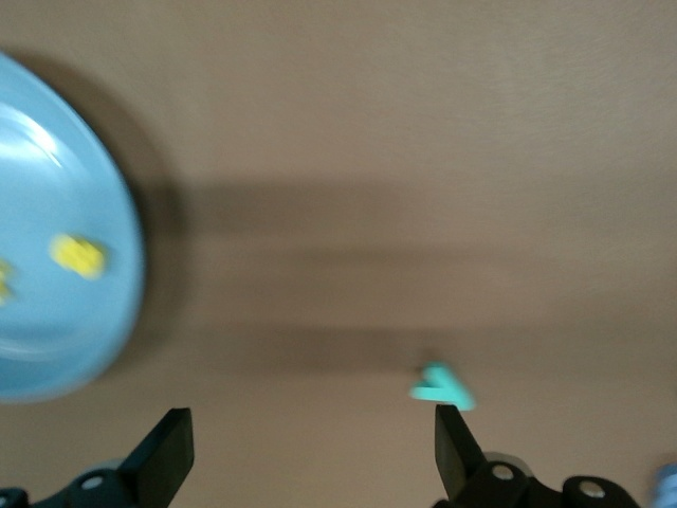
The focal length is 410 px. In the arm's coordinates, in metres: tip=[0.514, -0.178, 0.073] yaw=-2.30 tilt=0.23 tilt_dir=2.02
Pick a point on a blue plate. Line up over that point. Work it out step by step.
Blue plate: at (43, 339)
Where the gripper would land: (336, 323)
Gap right in the image ≈ -0.182 m
Gap up in the image ≈ -0.011 m
Image right, in the arm's axes = (cos(yaw), sin(yaw)) = (cos(-2.30), sin(-2.30)) = (-0.666, -0.746)
Image up, in the arm's axes = (-sin(yaw), cos(yaw)) = (0.746, -0.666)
Move = gap right × image right + gap up × image up = -0.182 × (-0.666, -0.746) + (-0.011) × (0.746, -0.666) = (0.113, 0.143) m
Goal = tip + move = (0.514, -0.178) + (0.113, 0.143) = (0.627, -0.035) m
Distance to move = √(0.113² + 0.143²) = 0.182 m
Lined up to begin with (within 0.02 m)? 0.182 ≥ 0.02, so no
